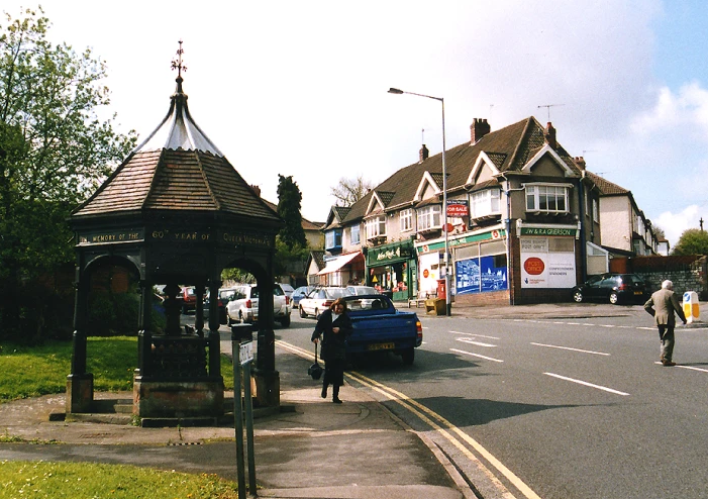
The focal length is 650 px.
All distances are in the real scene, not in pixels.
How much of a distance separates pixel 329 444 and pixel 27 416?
213 inches

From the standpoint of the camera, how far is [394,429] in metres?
9.01

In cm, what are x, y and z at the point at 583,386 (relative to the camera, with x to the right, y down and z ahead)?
(400, 239, 1125)

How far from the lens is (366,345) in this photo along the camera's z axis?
49.5 feet

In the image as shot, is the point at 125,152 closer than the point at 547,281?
Yes

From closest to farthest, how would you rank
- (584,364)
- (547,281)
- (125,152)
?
(584,364), (125,152), (547,281)

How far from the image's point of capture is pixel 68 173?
18047 millimetres

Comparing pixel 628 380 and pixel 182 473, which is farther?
pixel 628 380

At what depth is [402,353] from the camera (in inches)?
625

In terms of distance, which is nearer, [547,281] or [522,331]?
[522,331]

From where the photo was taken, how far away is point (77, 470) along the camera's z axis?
249 inches

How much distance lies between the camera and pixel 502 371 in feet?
44.8

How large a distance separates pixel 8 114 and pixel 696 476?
18.1 metres

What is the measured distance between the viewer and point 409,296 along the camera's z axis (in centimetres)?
5158

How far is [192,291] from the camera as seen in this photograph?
40.6m

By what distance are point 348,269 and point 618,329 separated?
43.0 metres

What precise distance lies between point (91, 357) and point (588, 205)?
3672cm

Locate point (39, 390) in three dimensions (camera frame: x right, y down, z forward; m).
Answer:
(-6.05, 2.71, 12.59)

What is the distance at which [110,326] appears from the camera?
21.6 m

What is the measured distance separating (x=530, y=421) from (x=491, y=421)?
0.56 metres

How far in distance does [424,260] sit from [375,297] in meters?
32.3

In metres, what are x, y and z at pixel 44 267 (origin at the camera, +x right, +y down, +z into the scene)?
(-8.61, 0.49, 18.24)

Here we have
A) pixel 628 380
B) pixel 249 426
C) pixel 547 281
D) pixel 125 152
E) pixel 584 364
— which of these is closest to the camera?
pixel 249 426
